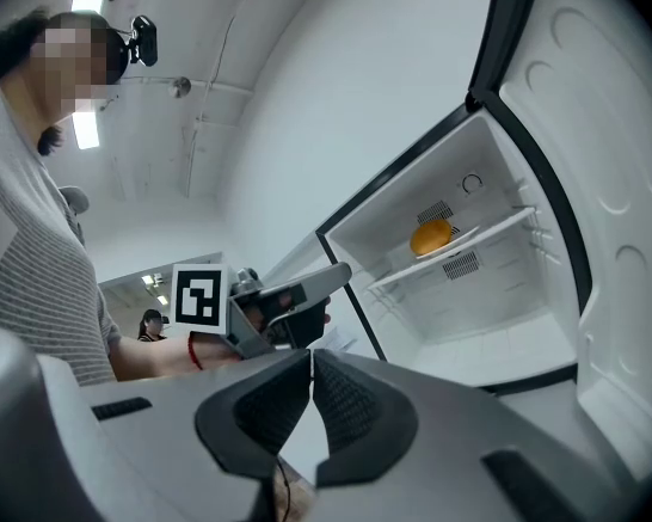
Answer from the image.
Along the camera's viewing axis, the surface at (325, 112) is 95.3 centimeters out.
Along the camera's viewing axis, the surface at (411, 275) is 50.7 centimeters out.
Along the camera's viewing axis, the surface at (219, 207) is 245.5 centimeters out.
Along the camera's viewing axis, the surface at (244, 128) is 155.3 centimeters out.
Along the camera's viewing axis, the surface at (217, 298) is 14.3 centimeters out.
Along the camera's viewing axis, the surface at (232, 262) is 226.0 centimeters out.
